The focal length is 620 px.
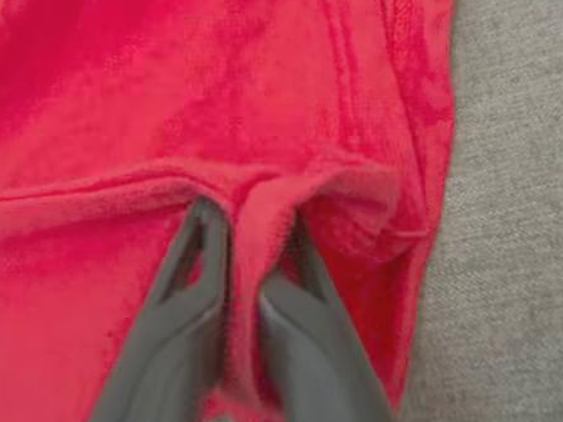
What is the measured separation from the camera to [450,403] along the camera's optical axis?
12.3 centimetres

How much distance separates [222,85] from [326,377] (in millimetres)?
115

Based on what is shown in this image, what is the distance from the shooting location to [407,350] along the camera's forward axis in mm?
128

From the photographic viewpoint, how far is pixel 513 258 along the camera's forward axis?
0.423 ft

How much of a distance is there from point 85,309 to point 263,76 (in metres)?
0.075

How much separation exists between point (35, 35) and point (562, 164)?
0.154 metres

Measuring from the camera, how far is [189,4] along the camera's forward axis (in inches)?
7.34

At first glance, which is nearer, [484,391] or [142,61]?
[484,391]

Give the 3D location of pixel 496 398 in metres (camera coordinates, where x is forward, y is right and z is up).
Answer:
(0.121, 0.040, -0.035)

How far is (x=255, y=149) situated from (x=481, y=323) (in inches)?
2.56

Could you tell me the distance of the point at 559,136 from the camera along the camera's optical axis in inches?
5.34

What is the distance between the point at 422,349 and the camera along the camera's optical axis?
0.129m

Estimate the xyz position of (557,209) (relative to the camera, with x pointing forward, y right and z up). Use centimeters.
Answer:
(12.9, 5.7, 0.0)

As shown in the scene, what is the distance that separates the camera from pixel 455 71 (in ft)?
0.501

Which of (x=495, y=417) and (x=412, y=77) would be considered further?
(x=412, y=77)

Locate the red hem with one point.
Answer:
[339,195]

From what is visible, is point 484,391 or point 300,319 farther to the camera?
point 484,391

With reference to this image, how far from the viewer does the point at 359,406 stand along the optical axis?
0.066 m
